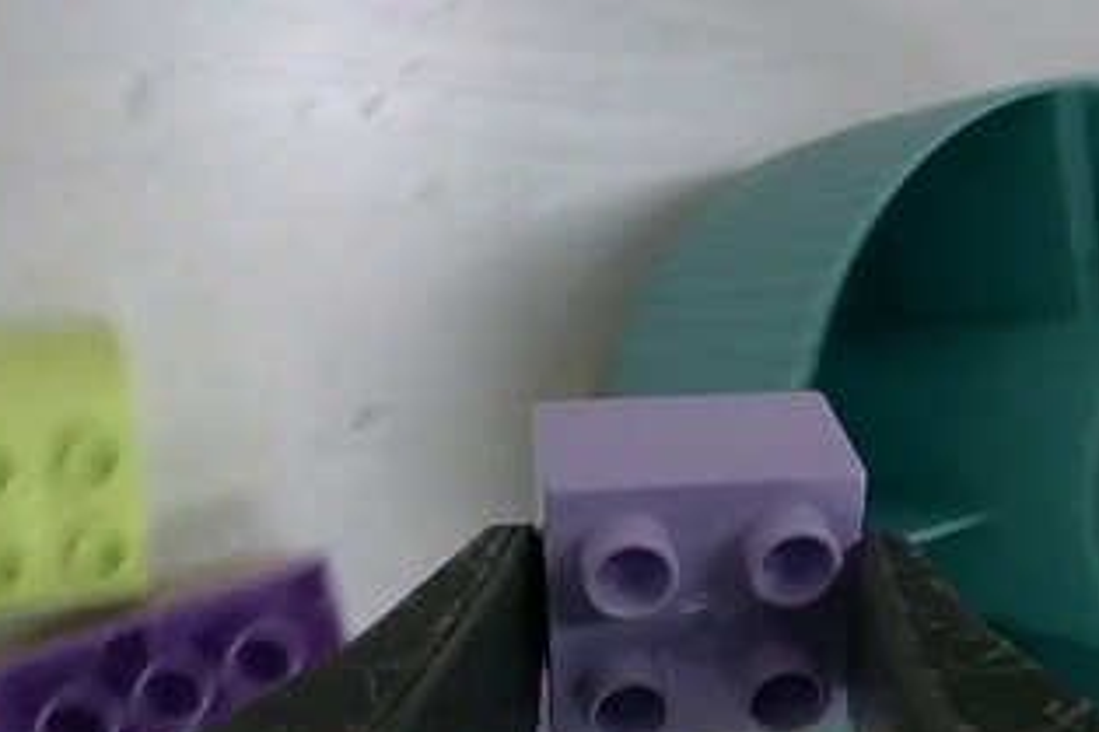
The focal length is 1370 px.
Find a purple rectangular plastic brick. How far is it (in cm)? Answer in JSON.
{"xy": [701, 513], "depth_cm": 13.6}
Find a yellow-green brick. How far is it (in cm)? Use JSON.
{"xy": [29, 408], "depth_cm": 22.7}
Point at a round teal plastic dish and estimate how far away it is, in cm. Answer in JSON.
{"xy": [1051, 302], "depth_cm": 26.4}
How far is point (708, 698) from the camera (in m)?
0.14
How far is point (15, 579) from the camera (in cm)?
22.6
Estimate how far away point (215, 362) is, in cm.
26.1
